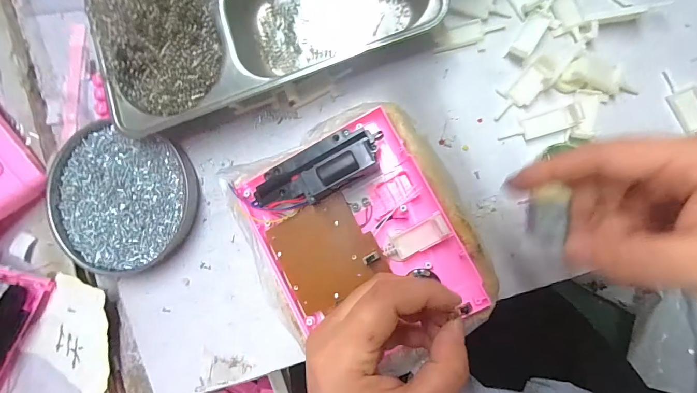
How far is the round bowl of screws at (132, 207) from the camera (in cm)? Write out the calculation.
Endpoints: (107, 119), (107, 275)
Real span ≈ 14.3 cm
Span in the image = 275 - 119 = 156 px
Focal length ≈ 360 px
Depth = focal length × real span / span in the image = 360 × 14.3 / 156 = 33.0 cm
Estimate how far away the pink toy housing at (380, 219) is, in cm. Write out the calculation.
Endpoints: (367, 104), (471, 319)
Real span ≈ 17.2 cm
Span in the image = √((471 - 367)² + (319 - 104)²) = 239 px
Depth = focal length × real span / span in the image = 360 × 17.2 / 239 = 25.9 cm
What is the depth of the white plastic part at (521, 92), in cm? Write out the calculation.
Endpoints: (545, 55), (494, 120)
Real span ≈ 6.6 cm
Span in the image = √((545 - 494)² + (120 - 55)²) = 83 px
Depth = focal length × real span / span in the image = 360 × 6.6 / 83 = 28.6 cm
